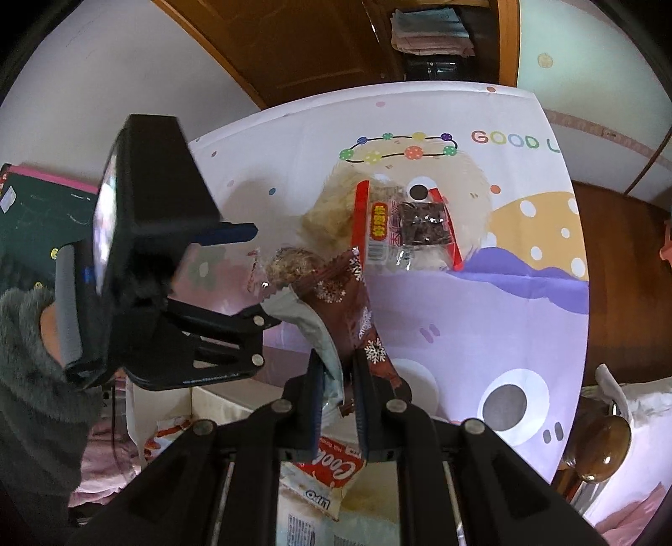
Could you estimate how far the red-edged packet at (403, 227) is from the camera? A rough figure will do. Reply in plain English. Estimated at 8 inches.
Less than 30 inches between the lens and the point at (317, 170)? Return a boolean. true
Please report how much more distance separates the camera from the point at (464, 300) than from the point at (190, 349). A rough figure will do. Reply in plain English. Roughly 3 inches farther from the camera.
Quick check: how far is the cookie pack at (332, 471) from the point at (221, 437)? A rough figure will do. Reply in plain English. About 5 inches.
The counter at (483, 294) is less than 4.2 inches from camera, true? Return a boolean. false
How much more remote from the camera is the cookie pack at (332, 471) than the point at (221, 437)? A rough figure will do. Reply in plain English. The gap is 3 inches.
